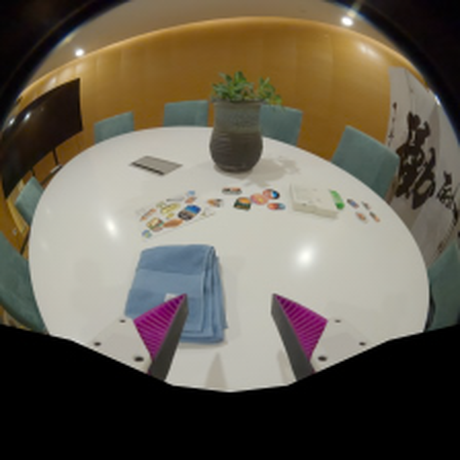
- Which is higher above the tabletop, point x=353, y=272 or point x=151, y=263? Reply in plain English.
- The one that's higher is point x=151, y=263.
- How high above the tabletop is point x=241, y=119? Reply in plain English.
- Measured up from the tabletop, point x=241, y=119 is at 0.216 metres.
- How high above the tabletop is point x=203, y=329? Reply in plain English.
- Measured up from the tabletop, point x=203, y=329 is at 0.024 metres.
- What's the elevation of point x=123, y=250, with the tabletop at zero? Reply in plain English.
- Relative to the tabletop, the height of point x=123, y=250 is 0.000 metres.
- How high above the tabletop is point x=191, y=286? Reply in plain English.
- Relative to the tabletop, the height of point x=191, y=286 is 0.030 metres.
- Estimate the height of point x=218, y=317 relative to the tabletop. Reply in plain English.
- Relative to the tabletop, the height of point x=218, y=317 is 0.022 metres.
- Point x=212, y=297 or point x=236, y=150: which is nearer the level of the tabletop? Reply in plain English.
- The one that's lower is point x=212, y=297.
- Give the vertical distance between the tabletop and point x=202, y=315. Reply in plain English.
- Relative to the tabletop, the height of point x=202, y=315 is 0.025 metres.
